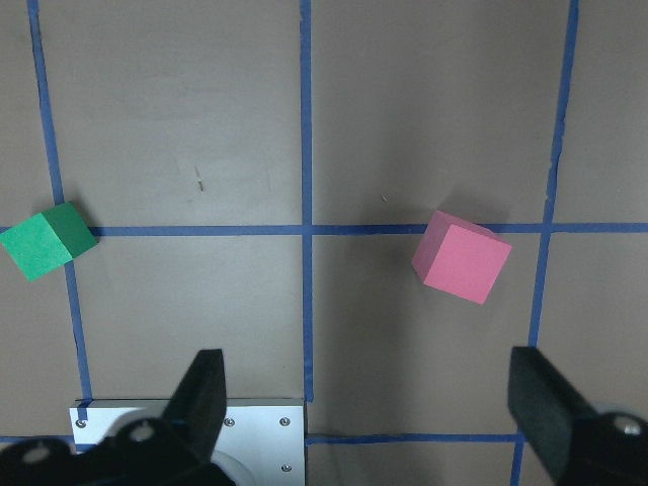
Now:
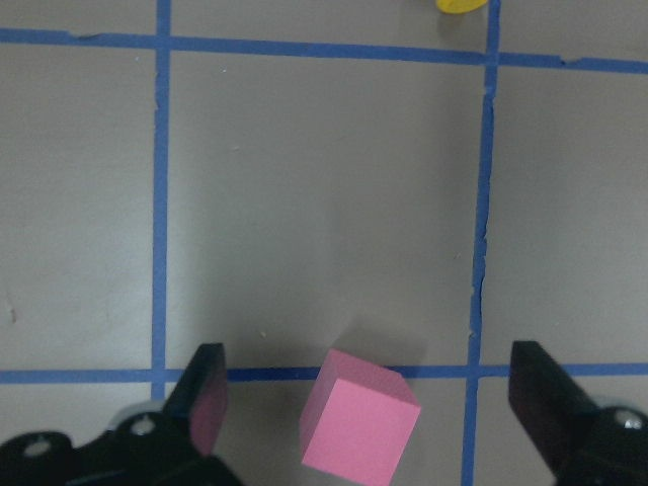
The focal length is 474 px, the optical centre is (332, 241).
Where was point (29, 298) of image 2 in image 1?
[212, 173]
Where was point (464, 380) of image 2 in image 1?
[539, 234]
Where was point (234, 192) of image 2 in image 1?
[363, 87]
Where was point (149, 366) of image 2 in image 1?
[300, 222]
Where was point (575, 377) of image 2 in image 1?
[630, 233]
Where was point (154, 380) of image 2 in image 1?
[304, 233]
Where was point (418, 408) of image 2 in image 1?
[510, 246]
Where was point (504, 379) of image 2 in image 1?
[571, 233]
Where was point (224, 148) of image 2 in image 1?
[355, 50]
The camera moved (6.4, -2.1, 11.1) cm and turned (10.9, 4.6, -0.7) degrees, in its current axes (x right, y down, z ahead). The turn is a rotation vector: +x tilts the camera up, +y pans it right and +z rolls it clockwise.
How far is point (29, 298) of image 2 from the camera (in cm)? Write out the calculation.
In image 1: (212, 173)
Lens distortion: small
Without the rotation = (212, 173) rotated by (-10.9, -4.6, 0.7) degrees = (172, 261)
Parallax in x = 172 - 29 = 143 px
Pixels from centre = 172 - 332 = -160 px
Depth = (focal length * move right - pixels from centre * move ahead) / parallax = (474 * 6.4 - (-160) * 11.1) / 143 = (3033.6 - (-1776)) / 143 = 4809.6 / 143 = 33.6 cm
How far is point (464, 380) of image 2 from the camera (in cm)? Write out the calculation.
In image 1: (539, 234)
Lens distortion: small
Without the rotation = (539, 234) rotated by (-10.9, -4.6, 0.7) degrees = (497, 326)
Parallax in y = 326 - 380 = -54 px
Pixels from centre = 326 - 241 = 85 px
Depth = (focal length * move down - pixels from centre * move ahead) / parallax = (474 * (-2.1) - 85 * 11.1) / (-54) = (-995.4 - 943.5) / (-54) = -1938.9 / (-54) = 35.9 cm
